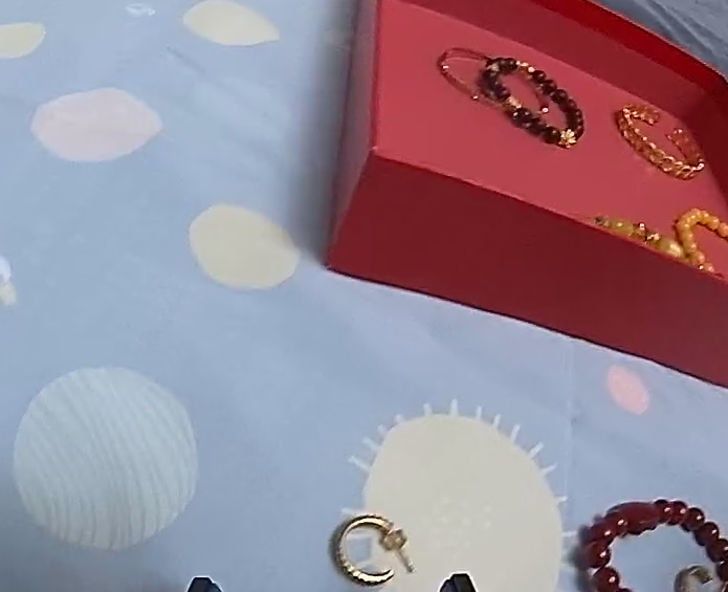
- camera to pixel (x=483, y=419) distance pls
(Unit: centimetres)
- The camera is 18.6 cm from pixel (x=483, y=419).
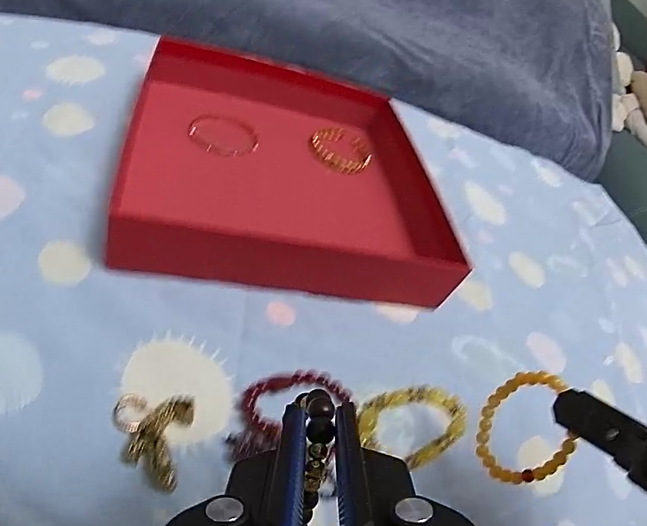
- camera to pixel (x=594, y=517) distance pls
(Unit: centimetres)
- The camera is 28.3 cm from pixel (x=594, y=517).
